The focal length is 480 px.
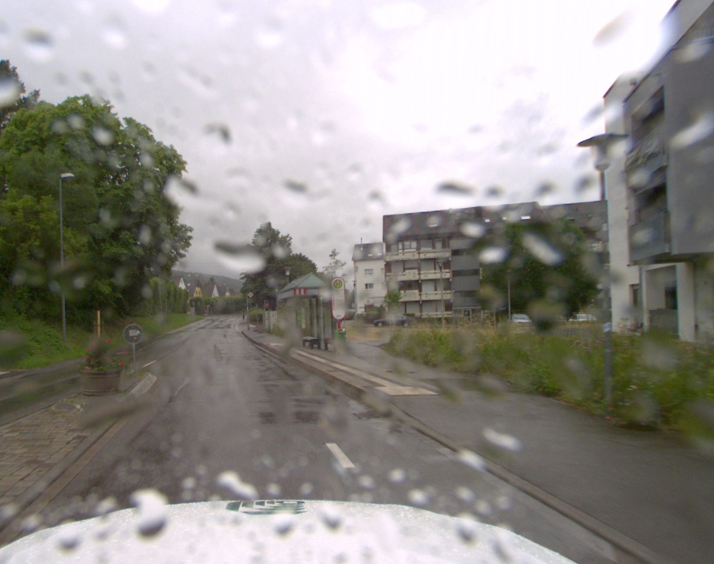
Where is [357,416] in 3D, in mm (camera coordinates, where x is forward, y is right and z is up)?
(7494, -54, -2071)

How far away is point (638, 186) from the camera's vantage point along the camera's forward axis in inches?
871

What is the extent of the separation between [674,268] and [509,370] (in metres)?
18.8

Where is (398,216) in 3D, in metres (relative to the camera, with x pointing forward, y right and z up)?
(73.38, 5.07, 9.20)

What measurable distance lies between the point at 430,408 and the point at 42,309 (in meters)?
22.6

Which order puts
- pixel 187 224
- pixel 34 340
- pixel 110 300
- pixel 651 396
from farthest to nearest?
pixel 187 224 > pixel 110 300 > pixel 34 340 > pixel 651 396

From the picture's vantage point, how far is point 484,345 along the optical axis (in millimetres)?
12538

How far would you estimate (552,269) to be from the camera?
58293 mm

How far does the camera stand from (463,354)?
13116 mm

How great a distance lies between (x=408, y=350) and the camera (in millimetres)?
17569

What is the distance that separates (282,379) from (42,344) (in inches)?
474

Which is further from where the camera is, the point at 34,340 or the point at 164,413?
the point at 34,340

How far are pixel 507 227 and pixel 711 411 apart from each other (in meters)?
55.6

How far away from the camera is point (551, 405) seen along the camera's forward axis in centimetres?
837

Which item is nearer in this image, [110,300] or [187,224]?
[110,300]

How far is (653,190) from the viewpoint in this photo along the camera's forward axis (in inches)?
870

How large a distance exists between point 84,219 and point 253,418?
70.0 ft

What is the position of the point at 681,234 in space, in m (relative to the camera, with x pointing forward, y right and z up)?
(18.48, 10.27, 1.43)

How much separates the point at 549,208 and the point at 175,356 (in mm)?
64114

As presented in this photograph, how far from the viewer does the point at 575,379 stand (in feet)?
30.2

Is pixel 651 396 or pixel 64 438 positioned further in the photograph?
pixel 651 396

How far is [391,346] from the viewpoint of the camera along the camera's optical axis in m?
20.6

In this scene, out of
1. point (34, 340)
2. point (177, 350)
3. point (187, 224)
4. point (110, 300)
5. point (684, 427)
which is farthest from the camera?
point (187, 224)
